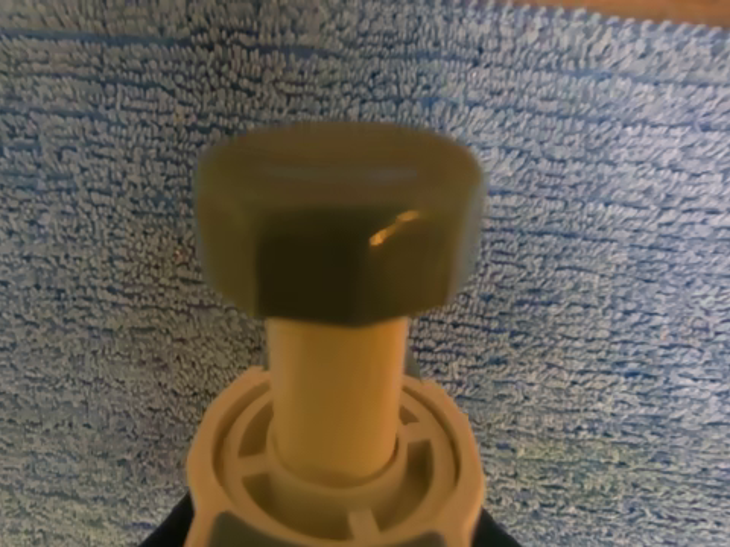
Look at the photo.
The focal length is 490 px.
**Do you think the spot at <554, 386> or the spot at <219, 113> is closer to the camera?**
the spot at <219, 113>

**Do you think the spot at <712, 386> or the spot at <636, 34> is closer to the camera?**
the spot at <636, 34>

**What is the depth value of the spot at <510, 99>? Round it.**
approx. 4 inches

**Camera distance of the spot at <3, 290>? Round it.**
approx. 4 inches

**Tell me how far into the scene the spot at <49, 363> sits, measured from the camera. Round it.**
approx. 4 inches

